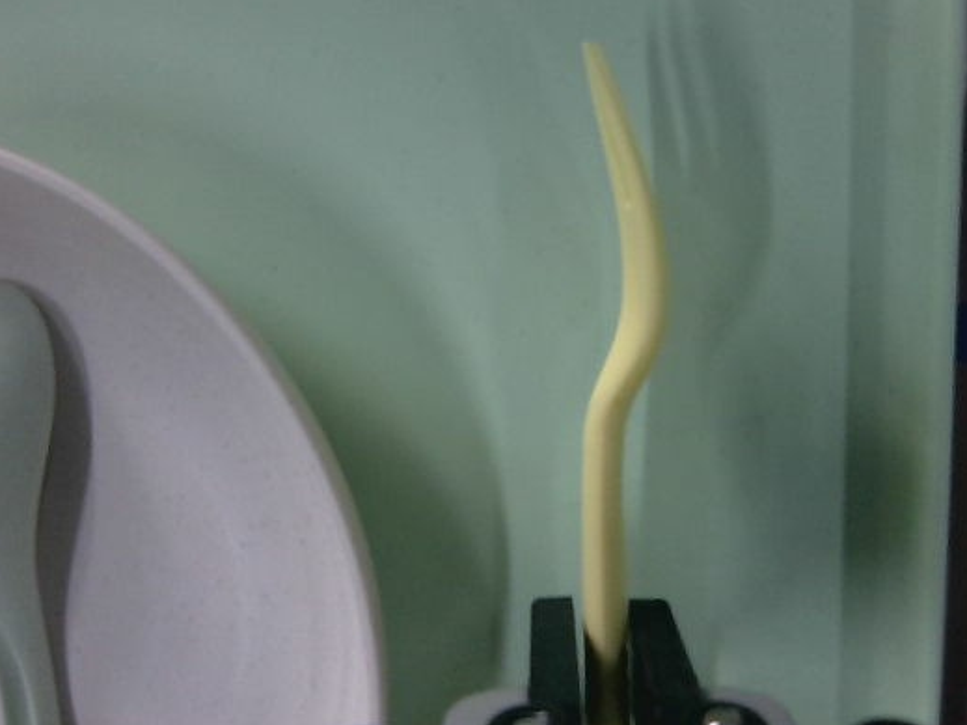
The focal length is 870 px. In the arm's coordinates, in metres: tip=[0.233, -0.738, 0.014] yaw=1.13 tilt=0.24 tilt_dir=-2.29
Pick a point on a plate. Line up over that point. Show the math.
Plate: pixel (205, 578)
Spot straight below the gripper: (606, 639)
Offset right in the picture: about -0.085 m
Offset up in the picture: about 0.010 m
Picture right, in the arm's axes = (cos(yaw), sin(yaw)) = (cos(1.13), sin(1.13)) = (0.427, 0.904)
Picture up, in the arm's axes = (-sin(yaw), cos(yaw)) = (-0.904, 0.427)
Move = offset right * picture right + offset up * picture up = -0.085 * (0.427, 0.904) + 0.010 * (-0.904, 0.427) = (-0.045, -0.073) m
Goal = tip + move = (0.233, -0.738) + (-0.045, -0.073) = (0.188, -0.811) m
Distance to move = sqrt((-0.045)^2 + (-0.073)^2) = 0.086 m
Lined up already (within 0.02 m)? 0.086 >= 0.02, so no
